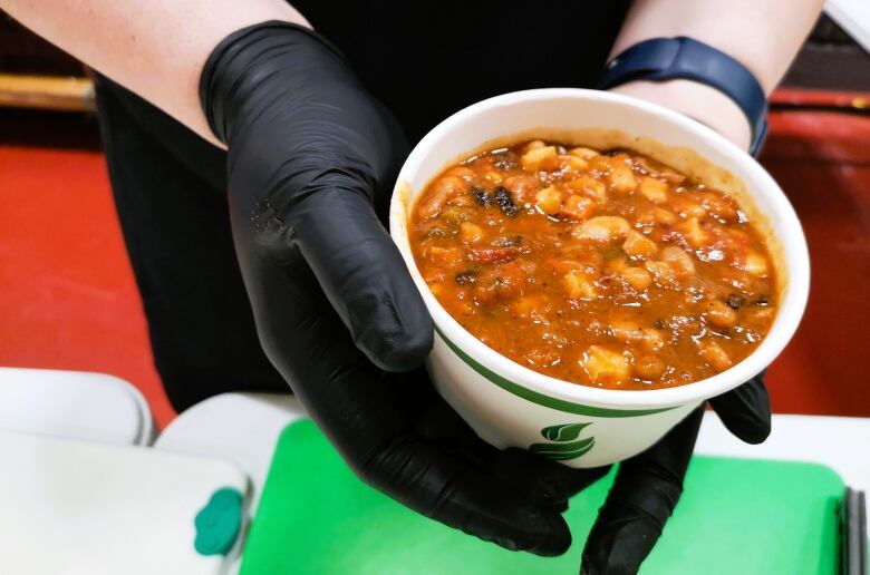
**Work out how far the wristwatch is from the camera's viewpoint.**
Its depth is about 37.6 cm.

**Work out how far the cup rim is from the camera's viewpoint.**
Its depth is about 25.1 cm.

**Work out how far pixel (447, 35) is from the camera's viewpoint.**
Its depth is about 38.7 cm.

